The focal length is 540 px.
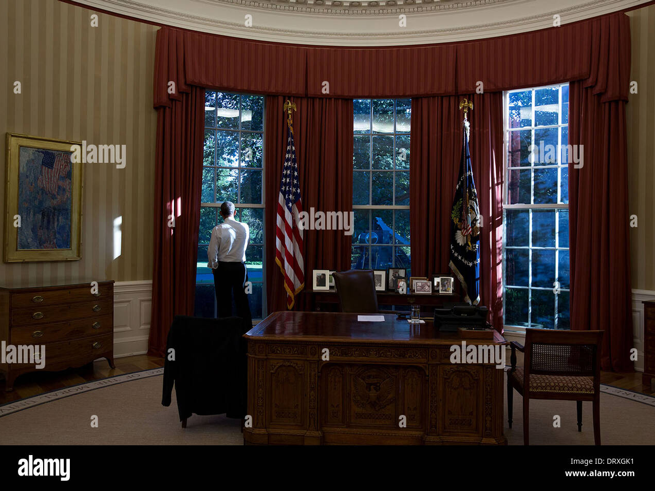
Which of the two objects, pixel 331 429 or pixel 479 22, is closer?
pixel 331 429

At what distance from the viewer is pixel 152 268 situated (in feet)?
20.4

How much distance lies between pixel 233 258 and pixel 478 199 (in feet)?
9.67

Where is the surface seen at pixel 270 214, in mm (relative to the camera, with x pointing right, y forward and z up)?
(-700, 6647, 385)

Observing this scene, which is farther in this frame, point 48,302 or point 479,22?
point 479,22

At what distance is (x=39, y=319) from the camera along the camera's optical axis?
15.6 ft

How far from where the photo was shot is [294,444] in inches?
136

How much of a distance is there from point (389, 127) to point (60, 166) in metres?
3.84

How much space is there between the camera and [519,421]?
13.5 feet

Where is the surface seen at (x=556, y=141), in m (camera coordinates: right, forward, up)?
(2.65, 6.23, 1.21)

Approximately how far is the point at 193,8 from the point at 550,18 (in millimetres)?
4115

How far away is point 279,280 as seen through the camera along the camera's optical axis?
6503 mm

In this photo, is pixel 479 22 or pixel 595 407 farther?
pixel 479 22

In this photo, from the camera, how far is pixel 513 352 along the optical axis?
3.85m

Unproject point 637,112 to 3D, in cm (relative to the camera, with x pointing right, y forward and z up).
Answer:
(324, 561, 138)

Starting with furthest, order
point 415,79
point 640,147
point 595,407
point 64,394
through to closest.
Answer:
1. point 415,79
2. point 640,147
3. point 64,394
4. point 595,407

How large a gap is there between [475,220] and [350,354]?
3.19 meters

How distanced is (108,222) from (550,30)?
5.37 m

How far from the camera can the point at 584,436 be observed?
3.78 metres

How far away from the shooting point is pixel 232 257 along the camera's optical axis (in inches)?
234

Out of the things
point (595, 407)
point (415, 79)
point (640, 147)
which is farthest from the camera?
point (415, 79)

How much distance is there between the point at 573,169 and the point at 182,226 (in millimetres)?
4441

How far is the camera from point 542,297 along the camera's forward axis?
20.6 ft
